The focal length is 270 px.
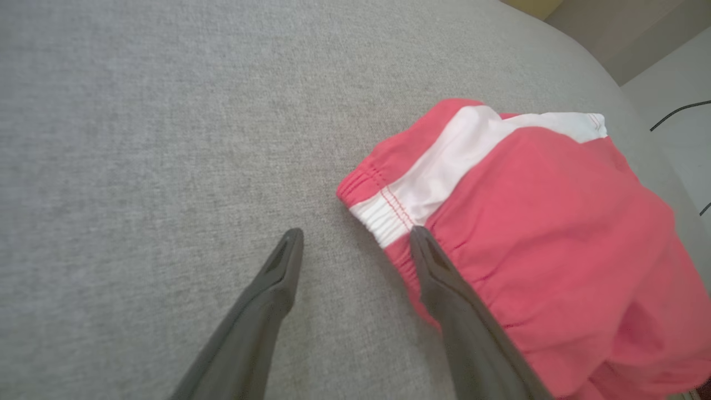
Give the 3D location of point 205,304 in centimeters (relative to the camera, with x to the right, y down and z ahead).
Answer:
(-5.0, 3.1, 9.0)

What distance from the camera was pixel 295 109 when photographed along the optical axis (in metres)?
0.13

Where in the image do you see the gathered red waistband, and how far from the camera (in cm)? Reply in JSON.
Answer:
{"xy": [400, 211], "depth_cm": 10.7}

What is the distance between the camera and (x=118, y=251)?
0.08 m

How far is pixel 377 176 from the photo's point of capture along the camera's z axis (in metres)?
0.11

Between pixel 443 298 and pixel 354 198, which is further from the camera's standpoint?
pixel 354 198

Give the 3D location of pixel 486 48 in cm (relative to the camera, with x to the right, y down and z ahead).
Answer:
(12.0, -14.9, 24.3)

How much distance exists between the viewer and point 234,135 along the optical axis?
0.11 meters

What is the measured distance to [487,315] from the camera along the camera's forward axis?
0.223ft

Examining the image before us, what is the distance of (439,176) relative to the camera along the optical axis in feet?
0.36

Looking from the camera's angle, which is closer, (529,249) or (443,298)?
(443,298)

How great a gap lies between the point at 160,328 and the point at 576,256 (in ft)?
0.47

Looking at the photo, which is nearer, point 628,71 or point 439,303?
point 439,303

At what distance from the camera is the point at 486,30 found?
265 mm

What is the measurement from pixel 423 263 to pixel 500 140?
7.0 centimetres

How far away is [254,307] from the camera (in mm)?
70

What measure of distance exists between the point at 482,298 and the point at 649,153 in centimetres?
46.5

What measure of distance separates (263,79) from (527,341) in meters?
0.15
